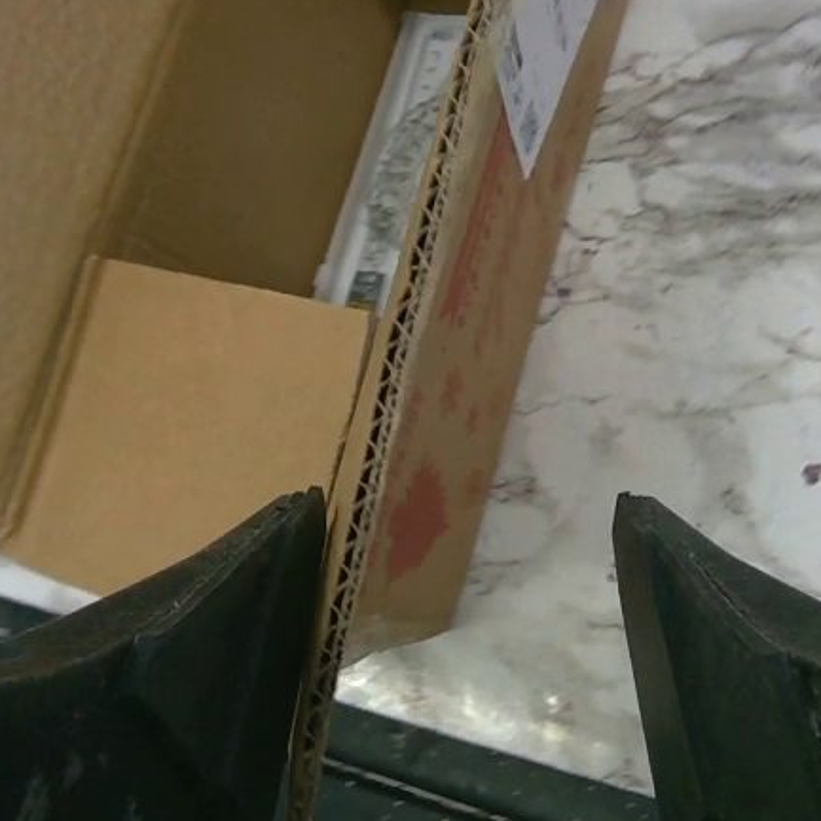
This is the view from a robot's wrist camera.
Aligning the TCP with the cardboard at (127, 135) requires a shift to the left.
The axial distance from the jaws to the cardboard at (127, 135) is 16.4 cm.
